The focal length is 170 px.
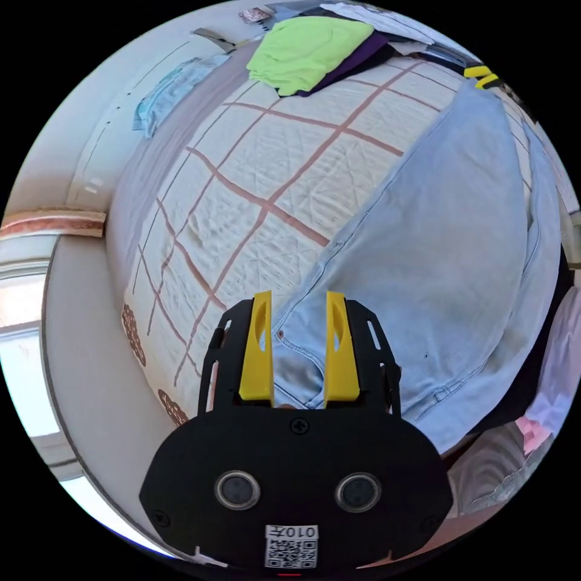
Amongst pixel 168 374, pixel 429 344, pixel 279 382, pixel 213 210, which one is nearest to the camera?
pixel 429 344

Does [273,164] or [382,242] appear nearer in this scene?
[382,242]

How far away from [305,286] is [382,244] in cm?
12.9

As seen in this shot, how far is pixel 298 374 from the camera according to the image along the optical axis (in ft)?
0.797

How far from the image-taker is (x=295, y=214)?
25.6cm

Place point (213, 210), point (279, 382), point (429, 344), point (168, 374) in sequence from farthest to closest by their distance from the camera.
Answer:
point (168, 374)
point (213, 210)
point (279, 382)
point (429, 344)

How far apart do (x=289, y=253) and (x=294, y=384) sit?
20.6 centimetres

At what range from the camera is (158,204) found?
44.1cm

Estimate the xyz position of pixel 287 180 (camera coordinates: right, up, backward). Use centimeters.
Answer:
(-0.8, 20.4, -25.7)

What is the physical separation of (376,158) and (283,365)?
1.201ft

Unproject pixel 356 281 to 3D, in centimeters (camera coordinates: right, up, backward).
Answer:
(9.2, 2.1, -22.9)

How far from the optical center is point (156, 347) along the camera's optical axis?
473 mm

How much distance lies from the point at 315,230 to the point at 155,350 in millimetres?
649

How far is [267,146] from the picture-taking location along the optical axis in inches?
10.57

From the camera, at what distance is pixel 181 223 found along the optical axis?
375 millimetres

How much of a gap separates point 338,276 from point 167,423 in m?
0.922

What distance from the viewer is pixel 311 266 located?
0.253 m

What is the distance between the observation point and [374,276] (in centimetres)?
21.9

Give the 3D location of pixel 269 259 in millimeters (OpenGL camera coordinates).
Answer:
(-38, 61, -279)

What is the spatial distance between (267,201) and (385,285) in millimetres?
238

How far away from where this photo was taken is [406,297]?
202 mm

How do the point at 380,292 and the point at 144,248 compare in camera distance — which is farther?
the point at 144,248

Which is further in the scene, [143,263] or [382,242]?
[143,263]
